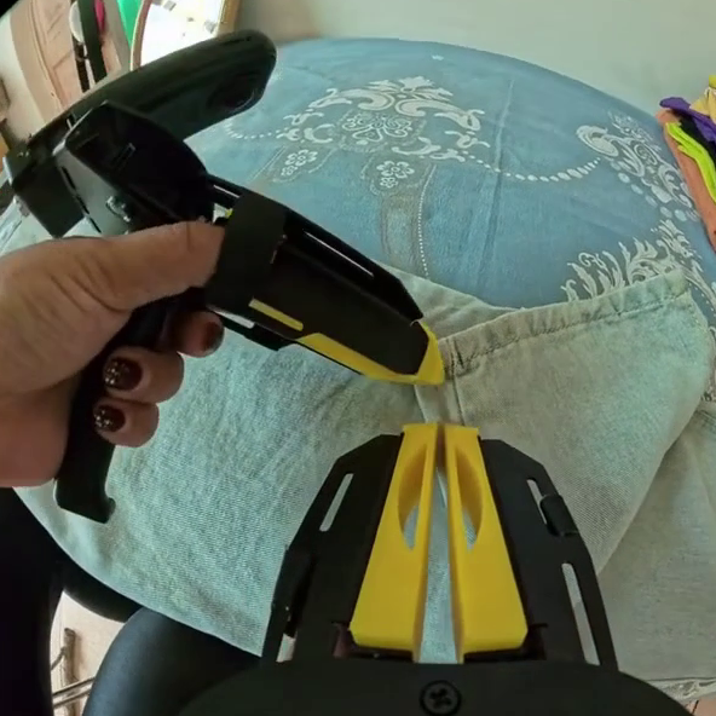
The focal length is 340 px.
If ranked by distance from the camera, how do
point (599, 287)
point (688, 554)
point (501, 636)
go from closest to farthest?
point (501, 636) < point (688, 554) < point (599, 287)

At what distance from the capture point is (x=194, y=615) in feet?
0.51

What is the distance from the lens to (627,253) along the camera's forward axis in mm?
282

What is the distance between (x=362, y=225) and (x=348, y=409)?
188 millimetres

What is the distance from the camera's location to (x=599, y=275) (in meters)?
0.27

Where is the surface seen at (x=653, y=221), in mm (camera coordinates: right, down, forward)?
(347, -199, 310)

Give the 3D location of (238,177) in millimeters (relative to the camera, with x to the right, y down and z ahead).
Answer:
(-152, -222, 394)

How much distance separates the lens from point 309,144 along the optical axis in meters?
0.41

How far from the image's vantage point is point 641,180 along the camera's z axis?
0.35 meters

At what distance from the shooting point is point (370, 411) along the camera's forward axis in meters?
0.21

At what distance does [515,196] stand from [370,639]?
1.303ft

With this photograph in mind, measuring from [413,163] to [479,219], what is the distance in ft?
0.39

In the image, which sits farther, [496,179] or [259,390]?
[496,179]

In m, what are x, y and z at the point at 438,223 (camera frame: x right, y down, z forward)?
(0.070, -0.130, 0.312)

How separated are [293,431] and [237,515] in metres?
0.06

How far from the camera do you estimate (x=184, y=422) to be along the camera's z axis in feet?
0.74

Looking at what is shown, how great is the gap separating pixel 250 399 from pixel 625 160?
1.962ft

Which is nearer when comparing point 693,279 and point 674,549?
point 674,549

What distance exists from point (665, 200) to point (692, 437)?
37.9 centimetres

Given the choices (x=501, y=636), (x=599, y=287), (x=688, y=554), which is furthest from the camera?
(x=599, y=287)

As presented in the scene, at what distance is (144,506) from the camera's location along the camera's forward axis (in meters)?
0.20

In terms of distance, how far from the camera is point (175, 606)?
158 millimetres

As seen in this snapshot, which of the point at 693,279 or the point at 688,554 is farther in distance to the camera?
the point at 693,279
